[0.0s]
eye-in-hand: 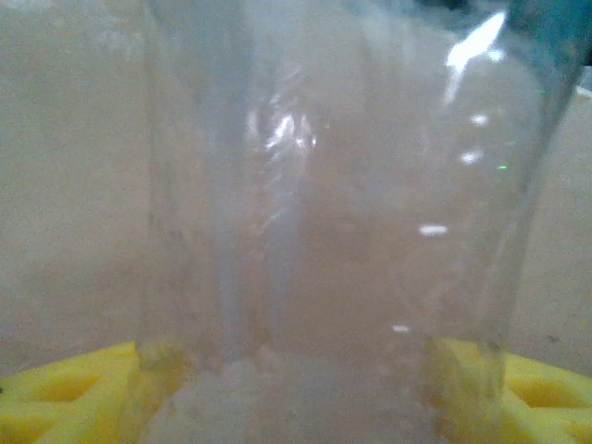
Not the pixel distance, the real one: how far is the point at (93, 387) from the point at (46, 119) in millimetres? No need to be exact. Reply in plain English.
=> The distance of the point at (93, 387) from the point at (46, 119) is about 108 mm.
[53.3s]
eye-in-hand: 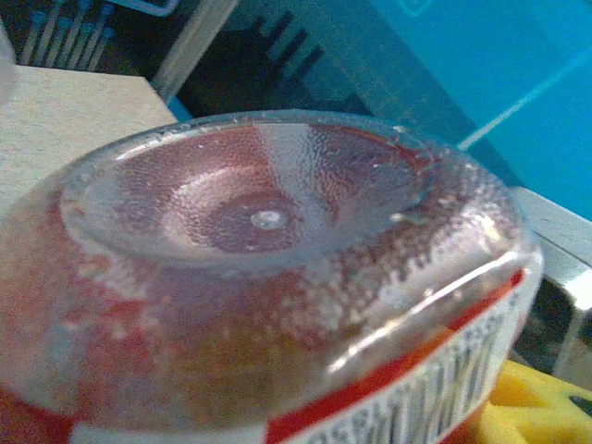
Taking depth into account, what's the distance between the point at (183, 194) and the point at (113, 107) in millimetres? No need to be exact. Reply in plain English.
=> The point at (183, 194) and the point at (113, 107) are 648 mm apart.
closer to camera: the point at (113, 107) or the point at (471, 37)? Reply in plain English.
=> Depth-wise, of the point at (113, 107) and the point at (471, 37), the nearer is the point at (471, 37).
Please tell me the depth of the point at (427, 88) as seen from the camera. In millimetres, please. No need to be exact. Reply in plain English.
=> The camera depth at the point at (427, 88) is 580 mm.
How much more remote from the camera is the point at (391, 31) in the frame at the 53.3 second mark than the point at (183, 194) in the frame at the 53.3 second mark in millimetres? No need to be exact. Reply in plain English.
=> Seen from the camera, the point at (391, 31) in the frame at the 53.3 second mark lies further off than the point at (183, 194) in the frame at the 53.3 second mark by about 489 mm.
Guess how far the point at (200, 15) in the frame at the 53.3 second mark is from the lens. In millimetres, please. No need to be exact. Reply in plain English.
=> The camera sees the point at (200, 15) in the frame at the 53.3 second mark at a depth of 689 mm.
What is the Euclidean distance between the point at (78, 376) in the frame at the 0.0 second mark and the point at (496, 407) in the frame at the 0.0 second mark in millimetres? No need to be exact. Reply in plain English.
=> Straight-line distance, the point at (78, 376) in the frame at the 0.0 second mark to the point at (496, 407) in the frame at the 0.0 second mark: 79 mm.
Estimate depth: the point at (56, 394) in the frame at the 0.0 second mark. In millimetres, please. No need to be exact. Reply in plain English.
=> The point at (56, 394) in the frame at the 0.0 second mark lies at roughly 70 mm from the camera.
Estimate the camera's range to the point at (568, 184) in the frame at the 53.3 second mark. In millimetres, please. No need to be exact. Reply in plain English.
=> Seen from the camera, the point at (568, 184) in the frame at the 53.3 second mark lies at a depth of 532 mm.
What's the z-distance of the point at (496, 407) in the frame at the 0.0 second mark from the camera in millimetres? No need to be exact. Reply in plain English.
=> The distance from the camera to the point at (496, 407) in the frame at the 0.0 second mark is 62 mm.
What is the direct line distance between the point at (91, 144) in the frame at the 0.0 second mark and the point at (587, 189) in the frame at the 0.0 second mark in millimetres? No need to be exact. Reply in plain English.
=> The vector from the point at (91, 144) in the frame at the 0.0 second mark to the point at (587, 189) in the frame at the 0.0 second mark has a length of 180 mm.
